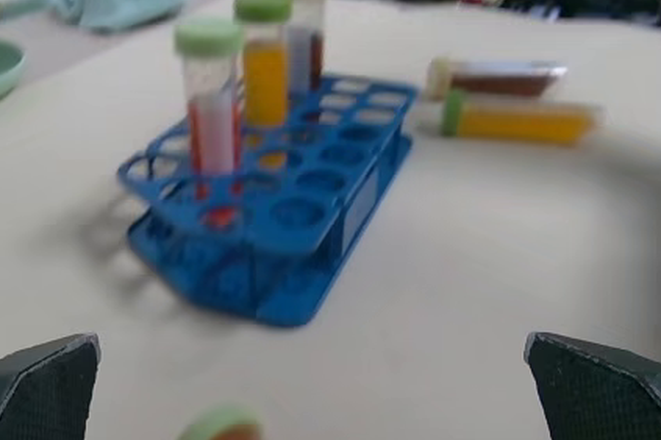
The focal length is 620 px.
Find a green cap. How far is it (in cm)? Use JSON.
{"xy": [258, 7], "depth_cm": 34.5}
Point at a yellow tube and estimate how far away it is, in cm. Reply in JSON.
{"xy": [563, 124], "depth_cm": 46.3}
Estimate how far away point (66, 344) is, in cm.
8.9
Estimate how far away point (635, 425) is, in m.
0.07
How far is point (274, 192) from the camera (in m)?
0.33
